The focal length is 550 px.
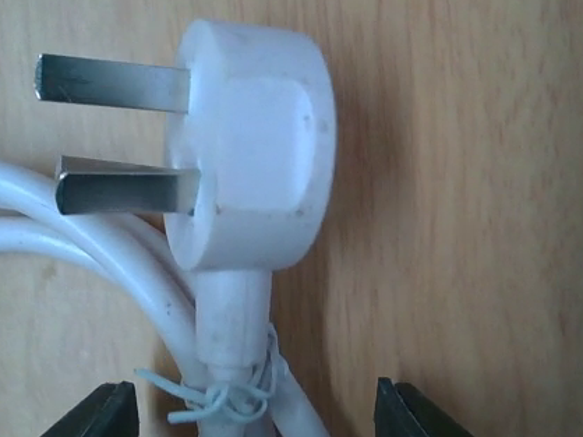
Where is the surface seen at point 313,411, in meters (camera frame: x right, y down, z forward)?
(0.004, 0.034, 0.098)

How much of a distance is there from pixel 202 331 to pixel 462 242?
0.050 metres

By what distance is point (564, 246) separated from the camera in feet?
0.332

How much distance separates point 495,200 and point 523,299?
0.019 metres

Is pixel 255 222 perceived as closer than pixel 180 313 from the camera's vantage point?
Yes

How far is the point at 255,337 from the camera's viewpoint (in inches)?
3.23

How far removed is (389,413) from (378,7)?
0.070 m

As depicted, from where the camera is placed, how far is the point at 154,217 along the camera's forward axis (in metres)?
0.102

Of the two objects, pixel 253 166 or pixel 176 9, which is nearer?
pixel 253 166

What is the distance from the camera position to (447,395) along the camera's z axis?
0.103 m

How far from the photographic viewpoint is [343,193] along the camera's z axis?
0.335 feet

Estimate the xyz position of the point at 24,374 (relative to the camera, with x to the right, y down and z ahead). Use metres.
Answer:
(-0.053, 0.031, 0.105)

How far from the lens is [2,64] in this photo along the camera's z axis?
0.103m

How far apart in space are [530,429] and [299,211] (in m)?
0.066

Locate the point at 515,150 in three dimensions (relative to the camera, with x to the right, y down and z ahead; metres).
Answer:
(0.040, -0.012, 0.101)

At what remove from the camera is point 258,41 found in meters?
0.073

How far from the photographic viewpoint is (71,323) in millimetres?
105

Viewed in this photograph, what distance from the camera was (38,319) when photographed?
105mm

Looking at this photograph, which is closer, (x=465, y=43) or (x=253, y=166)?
(x=253, y=166)

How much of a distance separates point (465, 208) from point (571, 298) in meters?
0.025
